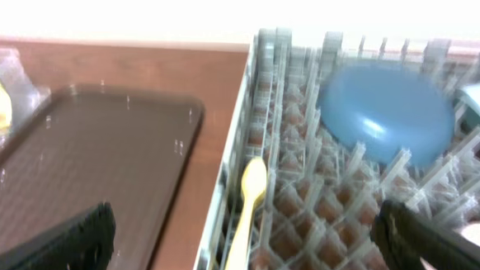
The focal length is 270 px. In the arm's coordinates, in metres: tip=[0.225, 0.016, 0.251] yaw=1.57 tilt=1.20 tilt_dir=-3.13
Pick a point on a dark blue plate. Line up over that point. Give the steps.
Dark blue plate: pixel (383, 115)
Spot straight below the gripper: below the picture
Error right in the picture ≈ 0.182 m
Error up in the picture ≈ 0.214 m
Picture right, in the arm's axes = (cos(yaw), sin(yaw)) = (cos(1.57), sin(1.57)) = (0.001, 1.000)
Picture up, in the arm's axes = (-sin(yaw), cos(yaw)) = (-1.000, 0.001)
Move = error right × picture right + error up × picture up = 0.182 × (0.001, 1.000) + 0.214 × (-1.000, 0.001) = (-0.214, 0.182) m
New position = tip + move = (0.225, 0.016) + (-0.214, 0.182) = (0.011, 0.198) m
Length of the move = √((-0.214)² + 0.182²) = 0.281 m
Already lined up (within 0.02 m)? 0.281 ≥ 0.02, so no
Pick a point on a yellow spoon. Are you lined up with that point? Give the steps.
Yellow spoon: pixel (247, 210)
Spot straight below the gripper: below the picture
Error right in the picture ≈ 0.002 m
Error up in the picture ≈ 0.118 m
Picture right, in the arm's axes = (cos(yaw), sin(yaw)) = (cos(1.57), sin(1.57)) = (0.001, 1.000)
Picture up, in the arm's axes = (-sin(yaw), cos(yaw)) = (-1.000, 0.001)
Move = error right × picture right + error up × picture up = 0.002 × (0.001, 1.000) + 0.118 × (-1.000, 0.001) = (-0.118, 0.002) m
New position = tip + move = (0.225, 0.016) + (-0.118, 0.002) = (0.107, 0.018) m
Length of the move = √((-0.118)² + 0.002²) = 0.118 m
Lined up (within 0.02 m)? 0.118 ≥ 0.02, so no
